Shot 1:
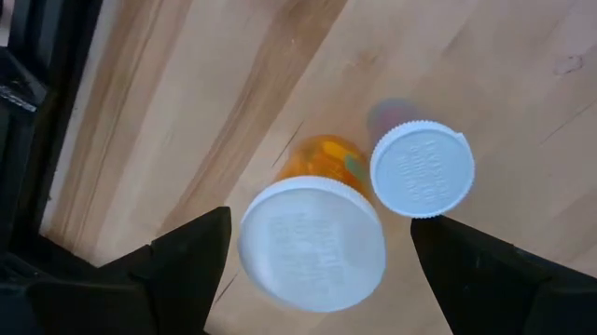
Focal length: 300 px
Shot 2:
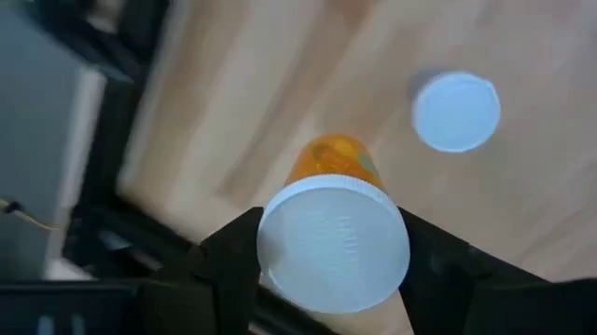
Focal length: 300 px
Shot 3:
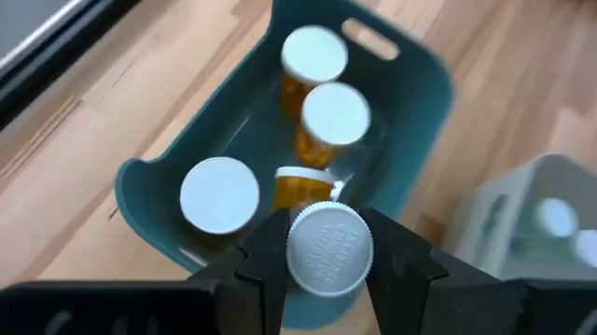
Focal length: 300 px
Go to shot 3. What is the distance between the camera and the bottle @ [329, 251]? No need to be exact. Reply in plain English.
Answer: Around 0.08 metres.
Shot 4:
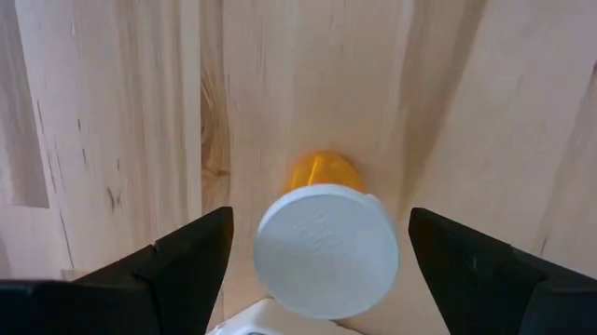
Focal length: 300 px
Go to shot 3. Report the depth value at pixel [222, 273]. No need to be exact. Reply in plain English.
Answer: It's 0.06 metres away.
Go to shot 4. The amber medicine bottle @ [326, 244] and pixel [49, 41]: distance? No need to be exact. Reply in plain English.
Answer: Straight line: 0.16 metres.
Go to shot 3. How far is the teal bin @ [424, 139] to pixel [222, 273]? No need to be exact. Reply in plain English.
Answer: About 0.18 metres apart.
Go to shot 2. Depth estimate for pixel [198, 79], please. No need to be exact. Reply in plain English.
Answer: Estimated at 0.18 metres.
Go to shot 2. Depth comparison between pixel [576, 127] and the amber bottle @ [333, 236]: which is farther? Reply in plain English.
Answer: Pixel [576, 127] is deeper.
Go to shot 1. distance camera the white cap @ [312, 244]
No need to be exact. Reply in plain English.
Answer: I'd estimate 0.09 metres.
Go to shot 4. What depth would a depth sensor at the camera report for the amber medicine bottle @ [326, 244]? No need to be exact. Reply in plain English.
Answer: 0.09 metres, roughly.
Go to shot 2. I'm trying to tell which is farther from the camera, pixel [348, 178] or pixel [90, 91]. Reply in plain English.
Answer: I think pixel [90, 91].
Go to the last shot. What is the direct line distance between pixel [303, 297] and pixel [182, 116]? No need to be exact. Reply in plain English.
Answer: About 0.11 metres.
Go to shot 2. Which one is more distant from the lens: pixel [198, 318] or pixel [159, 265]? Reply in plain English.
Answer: I'd go with pixel [159, 265].
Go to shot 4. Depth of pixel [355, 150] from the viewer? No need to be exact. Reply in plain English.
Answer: 0.15 metres or so.
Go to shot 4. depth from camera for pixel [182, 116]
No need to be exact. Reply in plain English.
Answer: Roughly 0.15 metres from the viewpoint.
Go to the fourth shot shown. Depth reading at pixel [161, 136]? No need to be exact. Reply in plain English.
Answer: 0.15 metres from the camera.
